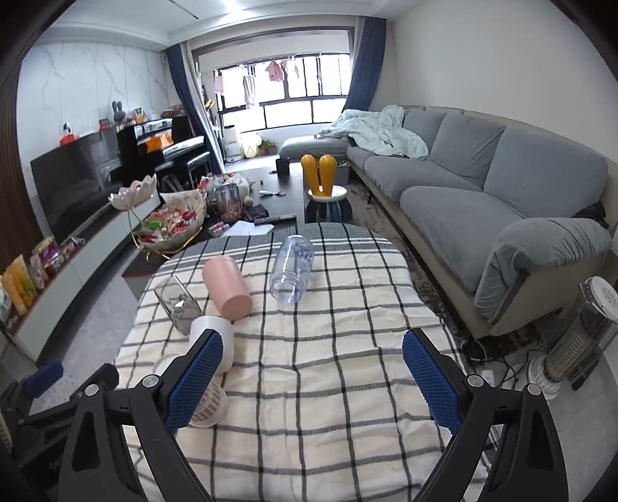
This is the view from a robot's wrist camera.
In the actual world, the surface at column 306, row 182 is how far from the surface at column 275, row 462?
144.4 centimeters.
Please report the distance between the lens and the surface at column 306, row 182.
143.7 centimeters.
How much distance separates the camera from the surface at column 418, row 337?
9.7 centimeters.
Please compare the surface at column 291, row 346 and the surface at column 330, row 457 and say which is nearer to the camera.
The surface at column 330, row 457.
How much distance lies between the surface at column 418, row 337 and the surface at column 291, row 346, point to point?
27.3 centimeters.
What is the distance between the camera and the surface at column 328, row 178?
137.0 centimeters.
